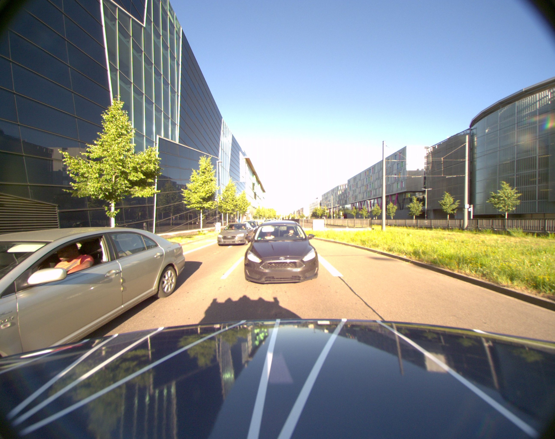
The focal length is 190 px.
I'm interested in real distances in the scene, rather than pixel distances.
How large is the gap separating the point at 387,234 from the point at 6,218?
68.7ft

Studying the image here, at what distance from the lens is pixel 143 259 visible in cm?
350

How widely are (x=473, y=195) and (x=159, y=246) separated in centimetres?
6519

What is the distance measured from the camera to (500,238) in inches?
561

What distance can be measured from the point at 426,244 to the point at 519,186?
4662 centimetres

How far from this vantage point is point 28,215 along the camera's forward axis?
364 inches

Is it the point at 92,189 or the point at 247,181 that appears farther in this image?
the point at 247,181

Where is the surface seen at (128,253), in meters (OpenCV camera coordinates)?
(-2.52, 0.53, 3.26)

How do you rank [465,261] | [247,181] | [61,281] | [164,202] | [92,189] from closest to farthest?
1. [61,281]
2. [465,261]
3. [92,189]
4. [164,202]
5. [247,181]

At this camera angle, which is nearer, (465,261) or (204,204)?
(465,261)

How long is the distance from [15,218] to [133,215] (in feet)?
19.4

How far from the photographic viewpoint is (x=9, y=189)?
8.55 metres

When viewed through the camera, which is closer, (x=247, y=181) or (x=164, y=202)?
(x=164, y=202)

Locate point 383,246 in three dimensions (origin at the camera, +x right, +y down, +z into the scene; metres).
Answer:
(5.17, 1.24, 9.63)

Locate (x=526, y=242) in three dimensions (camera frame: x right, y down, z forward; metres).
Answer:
(15.15, 1.24, 11.91)

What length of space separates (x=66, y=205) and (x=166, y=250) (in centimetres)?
1156

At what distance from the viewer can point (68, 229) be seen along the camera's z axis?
10.9 metres

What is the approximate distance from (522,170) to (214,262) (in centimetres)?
5661

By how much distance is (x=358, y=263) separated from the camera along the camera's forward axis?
23.4 ft

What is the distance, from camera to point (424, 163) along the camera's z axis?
70.2 metres

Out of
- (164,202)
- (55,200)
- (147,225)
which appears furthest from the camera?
(164,202)

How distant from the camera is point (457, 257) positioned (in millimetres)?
7042

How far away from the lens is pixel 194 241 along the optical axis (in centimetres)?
1484
